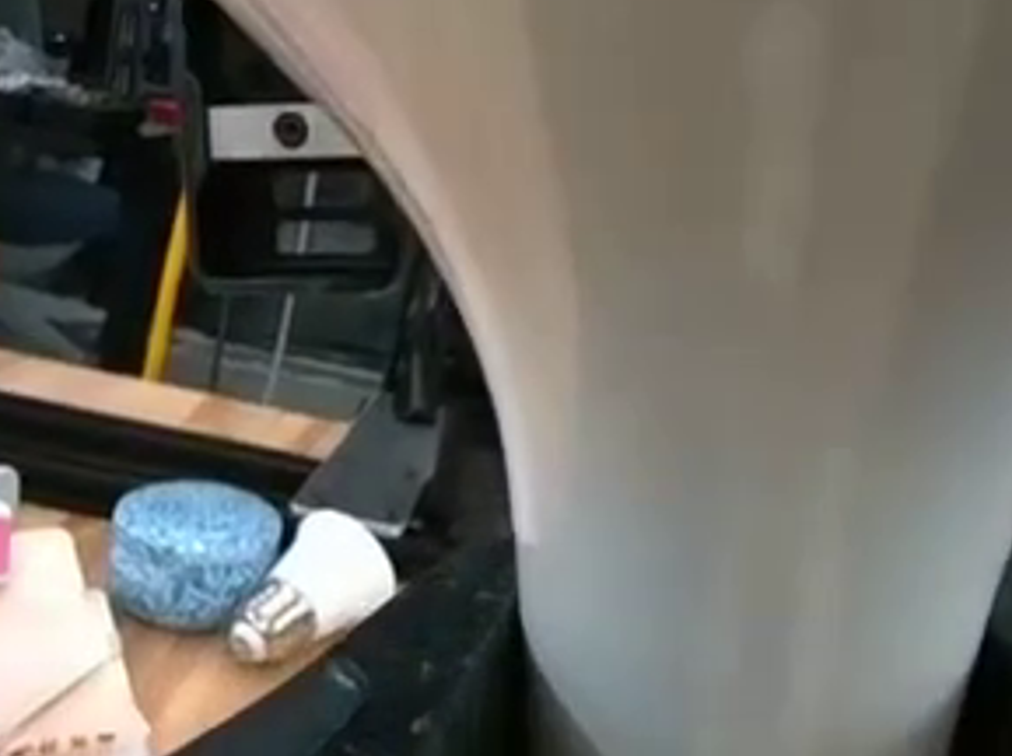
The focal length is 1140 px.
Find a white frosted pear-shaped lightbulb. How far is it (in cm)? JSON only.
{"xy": [334, 579], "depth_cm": 42.4}
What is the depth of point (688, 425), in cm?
6.7
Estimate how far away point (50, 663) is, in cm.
37.0
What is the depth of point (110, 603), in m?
0.43
